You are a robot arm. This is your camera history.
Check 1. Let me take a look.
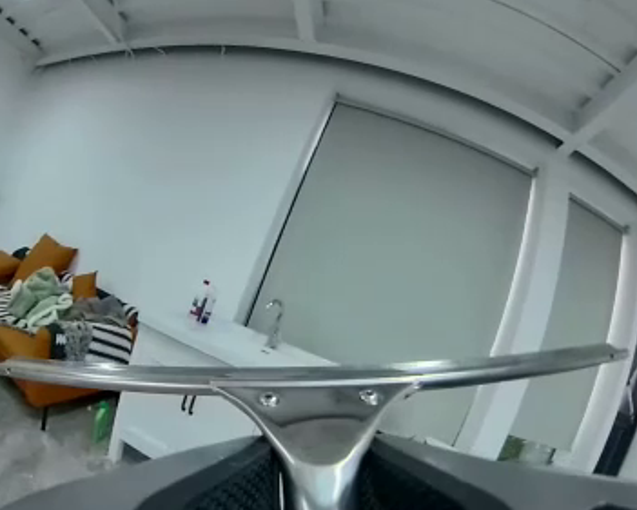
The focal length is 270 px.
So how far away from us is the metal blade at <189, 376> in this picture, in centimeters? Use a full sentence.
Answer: The metal blade at <189, 376> sits 11 centimeters from the camera.
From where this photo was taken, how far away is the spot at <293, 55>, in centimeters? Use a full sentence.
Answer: The depth at the spot at <293, 55> is 196 centimeters.
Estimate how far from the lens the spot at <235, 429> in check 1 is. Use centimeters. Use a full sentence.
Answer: The depth at the spot at <235, 429> in check 1 is 94 centimeters.
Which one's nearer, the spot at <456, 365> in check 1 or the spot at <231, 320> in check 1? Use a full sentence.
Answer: Comparing how far the spot at <456, 365> in check 1 and the spot at <231, 320> in check 1 are from the camera, the nearer is the spot at <456, 365> in check 1.
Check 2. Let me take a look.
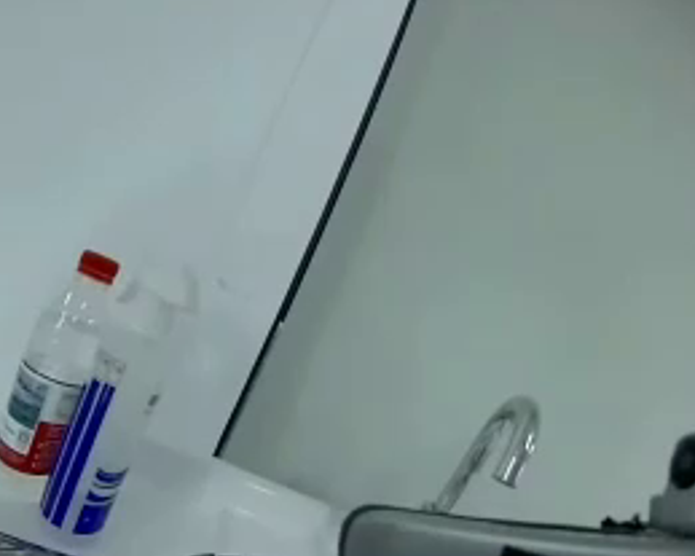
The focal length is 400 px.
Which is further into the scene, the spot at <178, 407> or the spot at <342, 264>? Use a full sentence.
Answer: In this photo, of the spot at <178, 407> and the spot at <342, 264>, the more distant one is the spot at <342, 264>.
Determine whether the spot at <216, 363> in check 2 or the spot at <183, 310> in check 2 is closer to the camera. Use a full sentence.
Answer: Between the spot at <216, 363> in check 2 and the spot at <183, 310> in check 2, the one closer to the camera is the spot at <183, 310> in check 2.
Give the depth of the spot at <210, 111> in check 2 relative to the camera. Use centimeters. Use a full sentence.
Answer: The range from the camera to the spot at <210, 111> in check 2 is 47 centimeters.
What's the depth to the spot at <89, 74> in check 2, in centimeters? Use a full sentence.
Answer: The image puts the spot at <89, 74> in check 2 at a depth of 44 centimeters.
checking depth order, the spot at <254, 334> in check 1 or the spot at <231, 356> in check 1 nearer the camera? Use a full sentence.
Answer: Checking the spot at <254, 334> in check 1 against the spot at <231, 356> in check 1, the one with less depth is the spot at <231, 356> in check 1.
